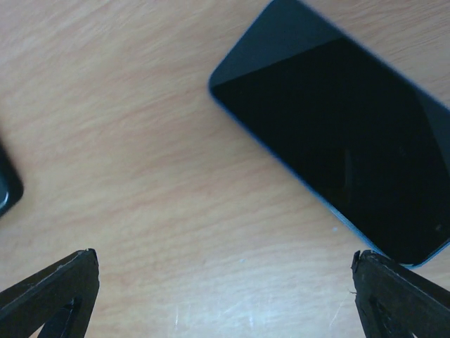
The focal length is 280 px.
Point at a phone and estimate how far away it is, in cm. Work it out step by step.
Location: (361, 135)
Endpoints: (305, 184), (401, 75)
Apparent size = √((401 − 305)² + (184 − 75)²) = 145 px
Real size ≈ 7.1 cm
Depth = focal length × real size ÷ apparent size = 280 × 7.1 ÷ 145 = 13.7 cm
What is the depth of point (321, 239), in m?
0.15
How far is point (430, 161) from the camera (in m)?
0.13
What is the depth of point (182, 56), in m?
0.18
